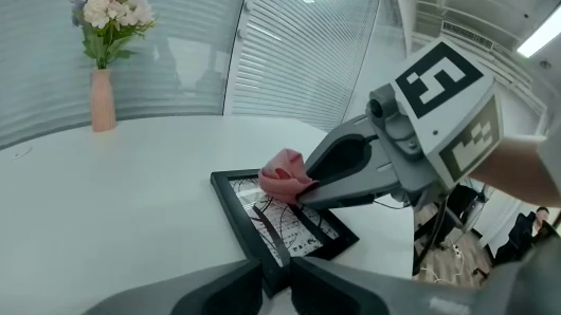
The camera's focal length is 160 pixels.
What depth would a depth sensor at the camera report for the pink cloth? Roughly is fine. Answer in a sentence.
The estimated depth of the pink cloth from the camera is 6 in.

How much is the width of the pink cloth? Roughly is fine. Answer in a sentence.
From the image, the width of the pink cloth is estimated at 2 in.

